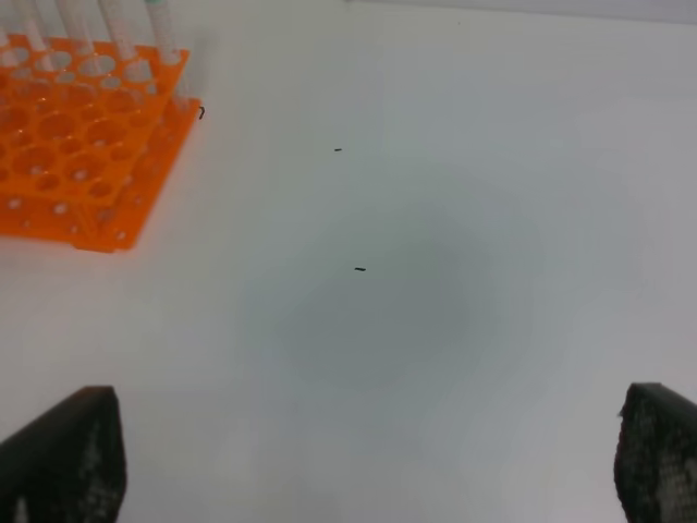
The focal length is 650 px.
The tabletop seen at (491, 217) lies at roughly 50.2 centimetres from the camera.
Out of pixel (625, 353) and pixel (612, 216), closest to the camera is pixel (625, 353).
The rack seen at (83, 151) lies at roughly 47.6 centimetres from the camera.
